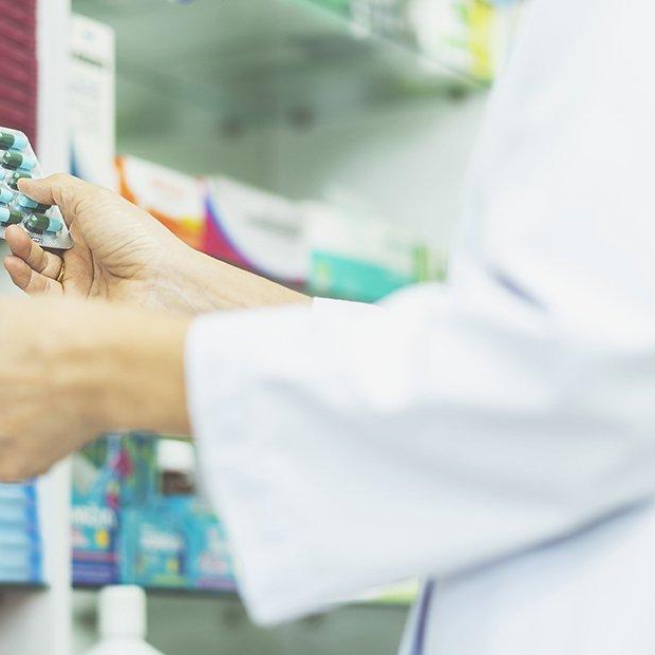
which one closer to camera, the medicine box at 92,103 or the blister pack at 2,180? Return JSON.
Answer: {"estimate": "blister pack"}
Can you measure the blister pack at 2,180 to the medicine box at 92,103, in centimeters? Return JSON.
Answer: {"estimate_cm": 71.5}
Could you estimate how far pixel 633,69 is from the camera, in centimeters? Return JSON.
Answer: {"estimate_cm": 102.4}
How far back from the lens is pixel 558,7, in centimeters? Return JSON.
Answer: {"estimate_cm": 106.0}
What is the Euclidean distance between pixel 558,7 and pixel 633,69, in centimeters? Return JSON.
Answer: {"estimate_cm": 5.3}
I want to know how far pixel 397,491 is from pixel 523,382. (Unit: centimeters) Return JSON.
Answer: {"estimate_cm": 7.1}
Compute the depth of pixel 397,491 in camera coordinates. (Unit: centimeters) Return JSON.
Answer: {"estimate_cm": 103.9}
